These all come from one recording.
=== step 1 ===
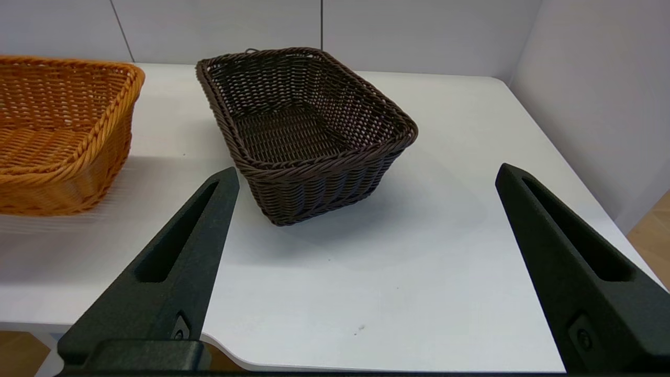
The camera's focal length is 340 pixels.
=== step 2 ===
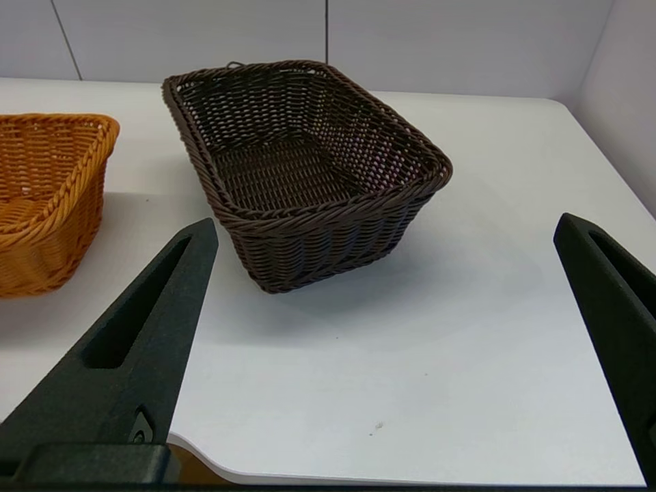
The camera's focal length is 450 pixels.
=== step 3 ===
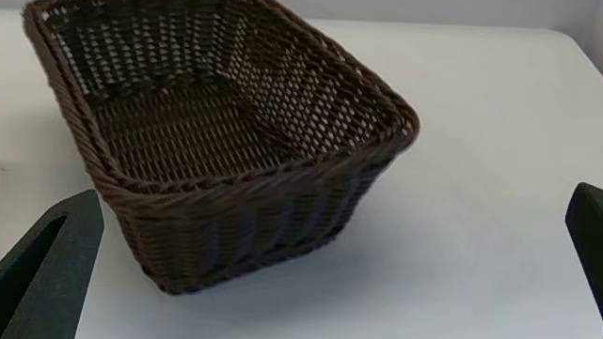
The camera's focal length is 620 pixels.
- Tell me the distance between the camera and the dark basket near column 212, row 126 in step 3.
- 60.5 centimetres
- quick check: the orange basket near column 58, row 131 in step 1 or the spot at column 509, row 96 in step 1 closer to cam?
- the orange basket near column 58, row 131 in step 1
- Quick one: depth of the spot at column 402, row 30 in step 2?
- 75.9 centimetres
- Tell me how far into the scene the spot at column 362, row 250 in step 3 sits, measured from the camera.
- 49.4 centimetres
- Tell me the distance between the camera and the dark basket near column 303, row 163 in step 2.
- 61.5 centimetres
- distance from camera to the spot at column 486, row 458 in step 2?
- 32.7 centimetres
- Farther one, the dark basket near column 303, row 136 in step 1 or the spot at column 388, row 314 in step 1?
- the dark basket near column 303, row 136 in step 1
